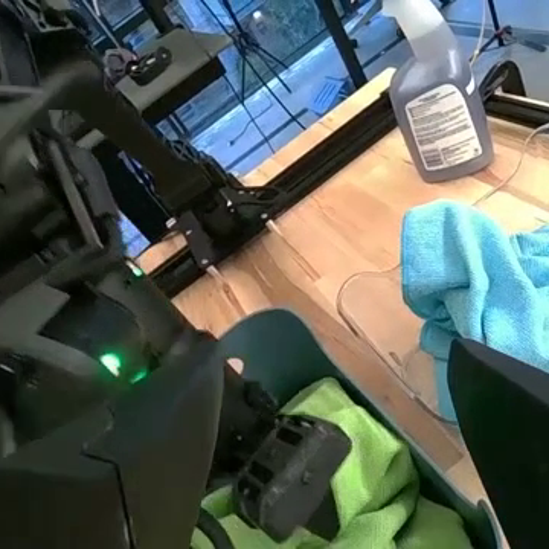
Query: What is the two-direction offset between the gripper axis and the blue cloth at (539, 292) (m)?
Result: 0.161 m to the right, 0.079 m down
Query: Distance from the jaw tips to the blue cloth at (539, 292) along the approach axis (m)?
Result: 0.226 m
